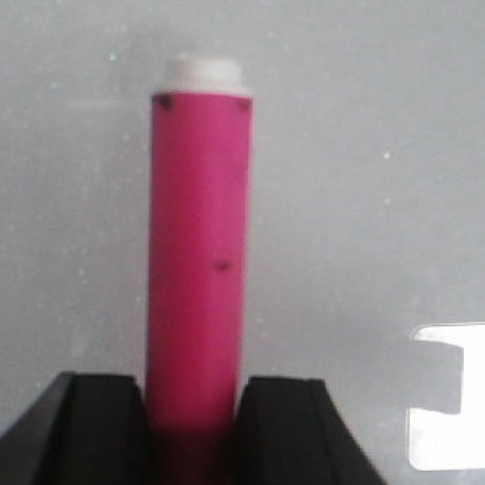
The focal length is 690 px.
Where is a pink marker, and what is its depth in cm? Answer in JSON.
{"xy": [202, 109], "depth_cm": 9.4}
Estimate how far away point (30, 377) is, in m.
0.162
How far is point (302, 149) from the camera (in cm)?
15.2
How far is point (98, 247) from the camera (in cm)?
15.6
